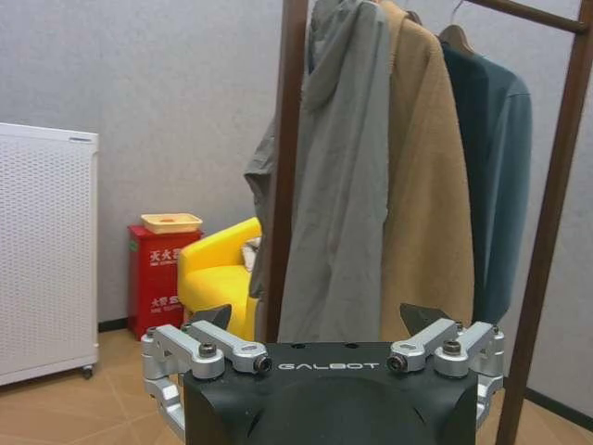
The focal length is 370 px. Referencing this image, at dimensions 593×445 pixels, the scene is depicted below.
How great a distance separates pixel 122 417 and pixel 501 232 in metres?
1.526

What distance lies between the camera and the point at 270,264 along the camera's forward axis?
2.350ft

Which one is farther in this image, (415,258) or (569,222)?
(569,222)

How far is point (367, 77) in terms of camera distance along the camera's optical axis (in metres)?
0.488

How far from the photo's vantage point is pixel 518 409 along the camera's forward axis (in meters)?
1.038

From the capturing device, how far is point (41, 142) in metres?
1.382

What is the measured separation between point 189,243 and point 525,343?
1.649 meters

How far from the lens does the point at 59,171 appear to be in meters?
1.440

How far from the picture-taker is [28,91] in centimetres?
161.1

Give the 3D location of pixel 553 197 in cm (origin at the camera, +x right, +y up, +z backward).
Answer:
(65.7, 7.6, -93.4)

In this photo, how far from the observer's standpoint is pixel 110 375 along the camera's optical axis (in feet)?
5.512

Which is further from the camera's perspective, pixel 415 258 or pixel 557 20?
pixel 557 20

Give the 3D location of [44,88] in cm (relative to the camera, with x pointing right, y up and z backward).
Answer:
(-115.7, 63.2, -164.5)

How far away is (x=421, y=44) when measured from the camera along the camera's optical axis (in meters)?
0.538

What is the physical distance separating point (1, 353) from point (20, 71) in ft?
3.907

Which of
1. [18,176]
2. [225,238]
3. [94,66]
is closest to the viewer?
[18,176]

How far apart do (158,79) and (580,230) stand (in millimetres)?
2164

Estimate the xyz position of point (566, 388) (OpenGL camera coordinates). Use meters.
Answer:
(1.207, -0.727, -1.632)

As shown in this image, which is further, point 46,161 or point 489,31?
point 489,31

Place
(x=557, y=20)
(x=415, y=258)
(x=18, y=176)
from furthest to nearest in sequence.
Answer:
(x=18, y=176)
(x=557, y=20)
(x=415, y=258)

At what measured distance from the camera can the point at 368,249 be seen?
477 mm

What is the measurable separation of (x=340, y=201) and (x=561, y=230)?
1564mm

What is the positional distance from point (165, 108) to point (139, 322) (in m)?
1.171
